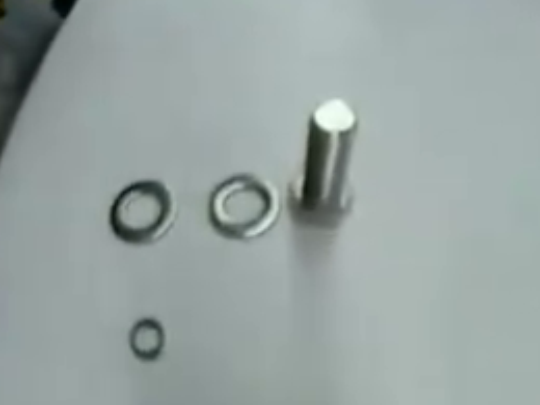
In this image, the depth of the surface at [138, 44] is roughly 29.8 cm.
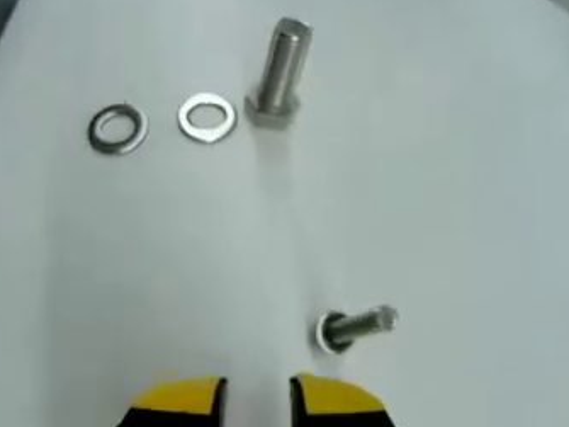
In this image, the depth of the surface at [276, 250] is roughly 18.2 cm.
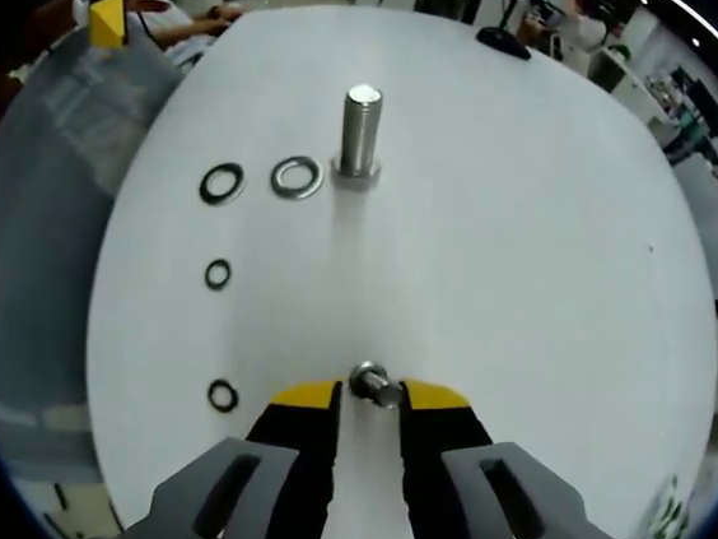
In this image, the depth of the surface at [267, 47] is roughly 24.0 cm.
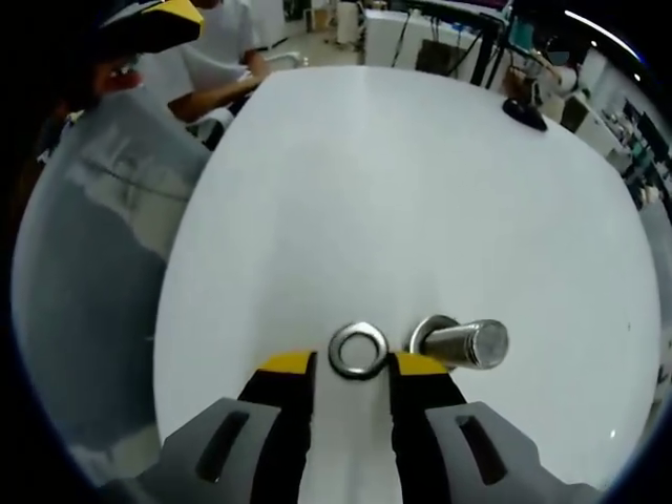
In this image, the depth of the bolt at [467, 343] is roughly 6.5 cm.
